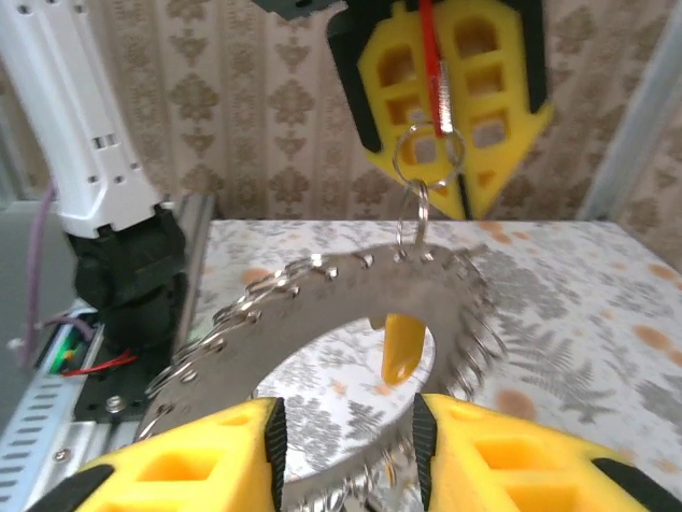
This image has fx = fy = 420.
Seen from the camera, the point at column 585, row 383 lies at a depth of 0.440 meters.
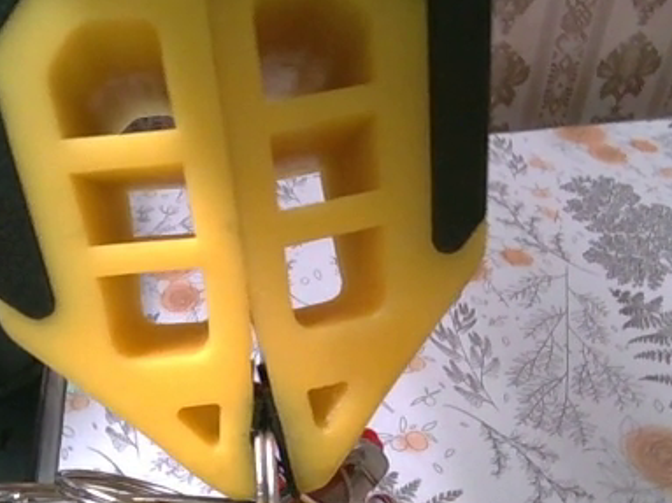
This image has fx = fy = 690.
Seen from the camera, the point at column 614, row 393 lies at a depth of 0.413 meters.
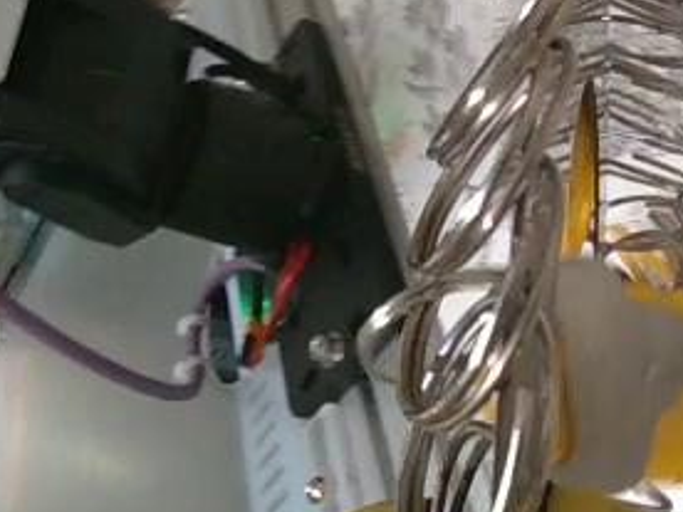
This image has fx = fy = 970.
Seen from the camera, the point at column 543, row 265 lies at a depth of 0.088 meters.
